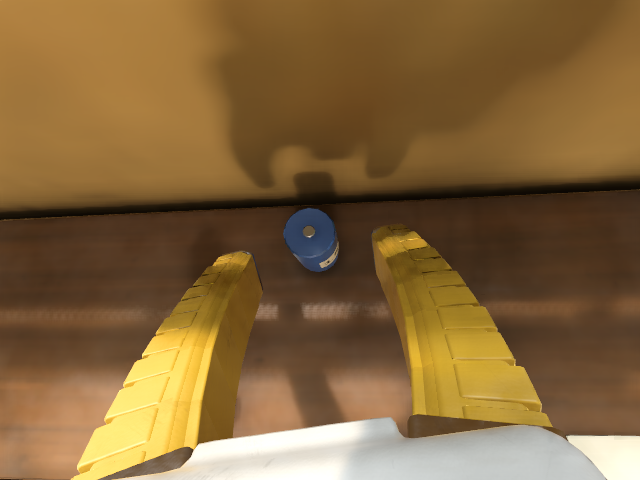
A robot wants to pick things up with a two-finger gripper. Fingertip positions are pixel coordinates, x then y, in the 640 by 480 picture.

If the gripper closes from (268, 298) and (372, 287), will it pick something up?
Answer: No

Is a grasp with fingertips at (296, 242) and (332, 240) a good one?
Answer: No

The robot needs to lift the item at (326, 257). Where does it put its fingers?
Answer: [[265, 230], [366, 256]]

